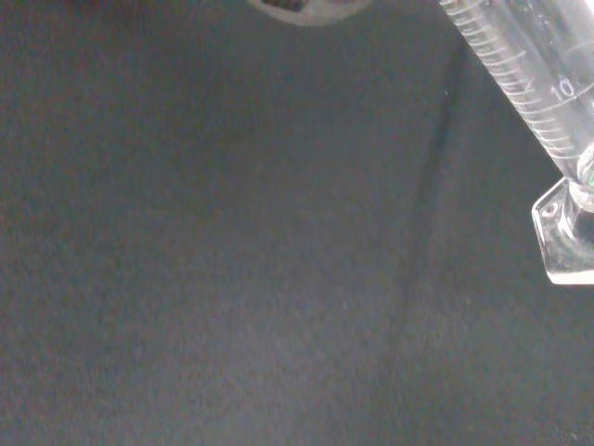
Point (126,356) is 0.000 m above the table.
